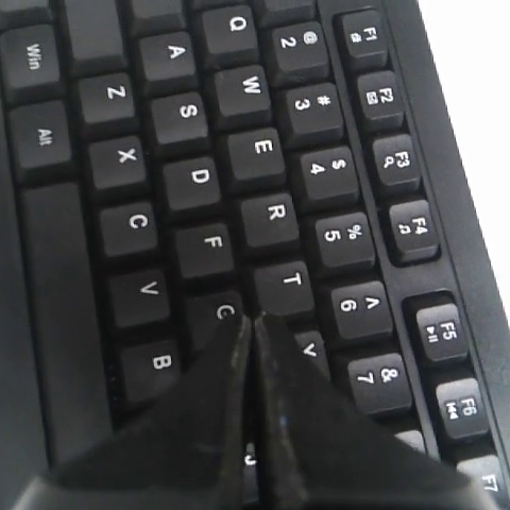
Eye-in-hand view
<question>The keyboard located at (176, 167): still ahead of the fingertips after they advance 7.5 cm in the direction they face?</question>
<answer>No.</answer>
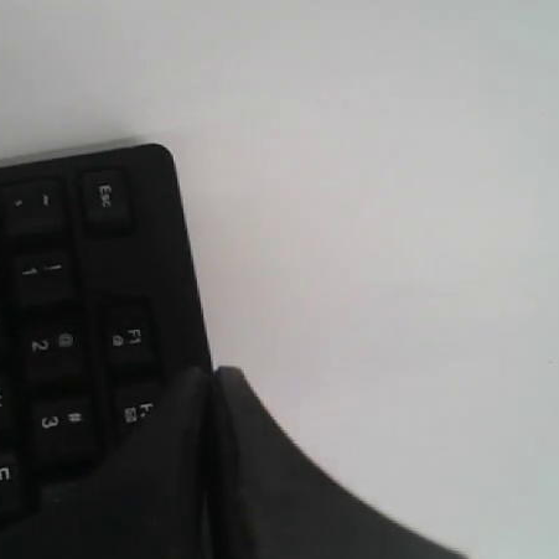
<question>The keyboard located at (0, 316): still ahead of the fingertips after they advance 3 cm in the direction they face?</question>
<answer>Yes.</answer>
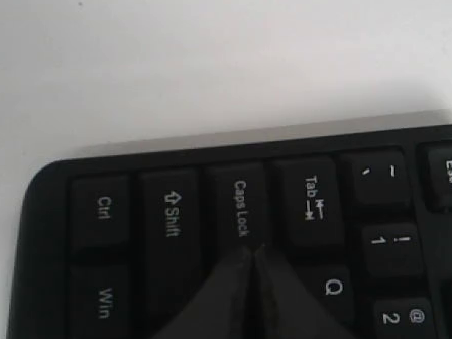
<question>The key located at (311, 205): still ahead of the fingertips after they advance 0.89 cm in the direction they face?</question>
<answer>Yes.</answer>
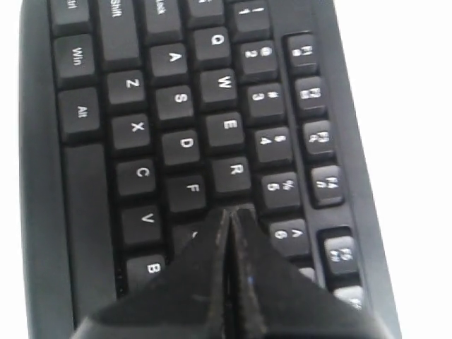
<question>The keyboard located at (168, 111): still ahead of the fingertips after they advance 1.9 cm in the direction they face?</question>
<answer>Yes.</answer>
